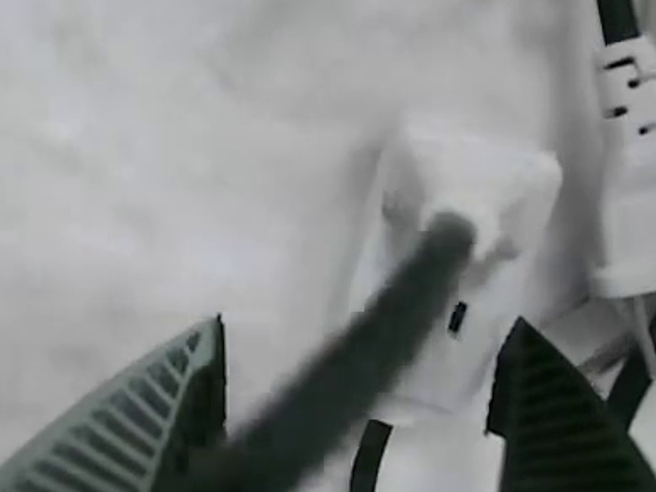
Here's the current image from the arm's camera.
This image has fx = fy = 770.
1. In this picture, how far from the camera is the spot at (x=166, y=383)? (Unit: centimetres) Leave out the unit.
10.9
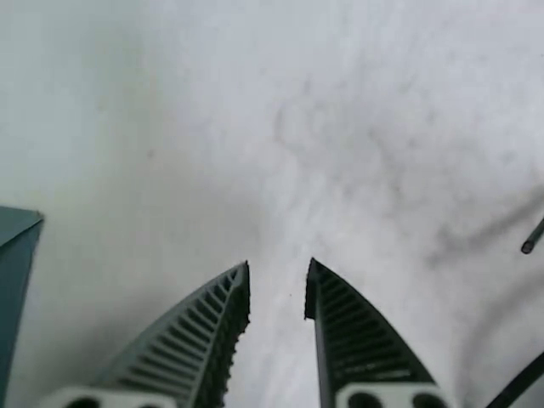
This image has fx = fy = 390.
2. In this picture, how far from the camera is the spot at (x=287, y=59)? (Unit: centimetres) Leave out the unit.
16.0
